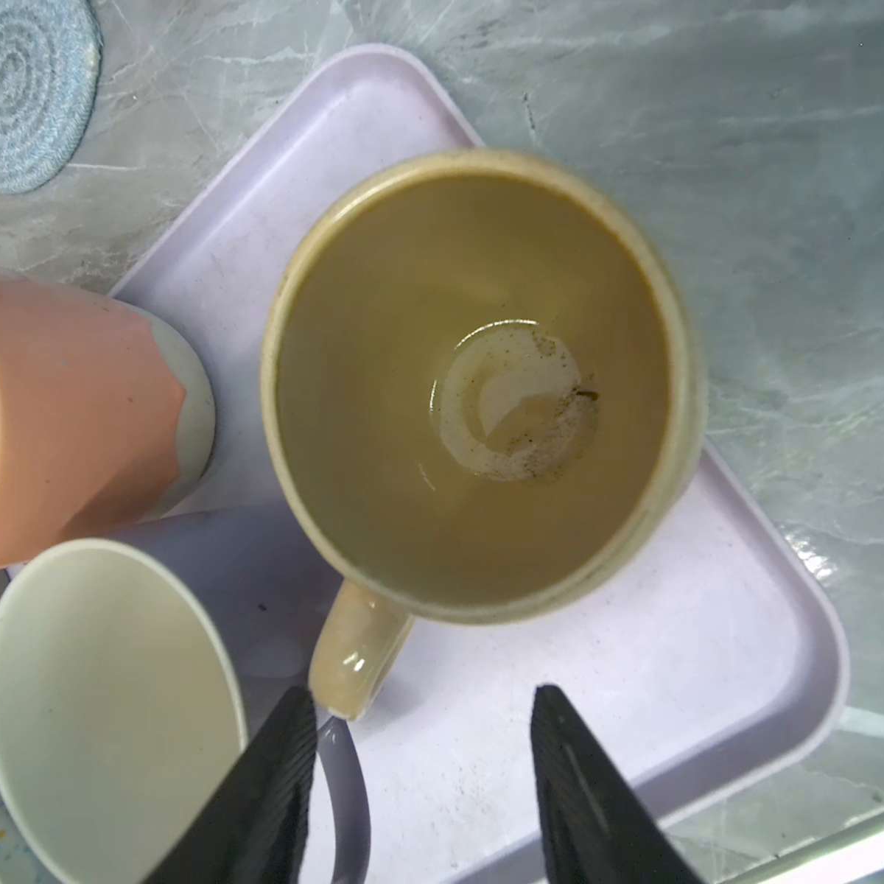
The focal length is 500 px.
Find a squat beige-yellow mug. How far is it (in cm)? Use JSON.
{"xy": [474, 384], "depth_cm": 17.7}
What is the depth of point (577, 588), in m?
0.090
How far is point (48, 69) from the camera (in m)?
0.239
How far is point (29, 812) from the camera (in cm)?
13.4
